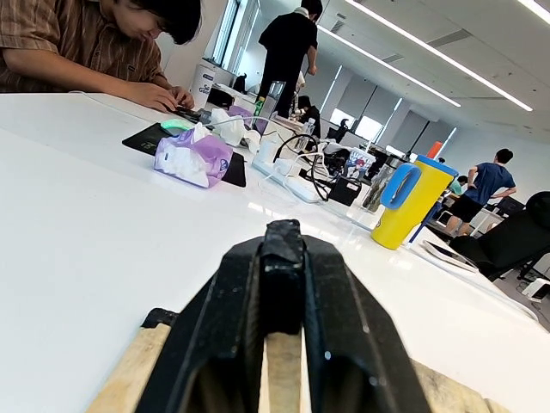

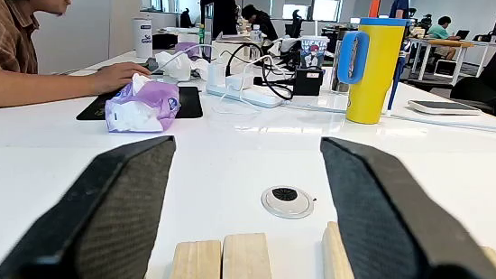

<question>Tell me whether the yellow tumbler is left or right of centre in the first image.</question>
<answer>right</answer>
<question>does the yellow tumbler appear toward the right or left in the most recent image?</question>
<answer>right</answer>
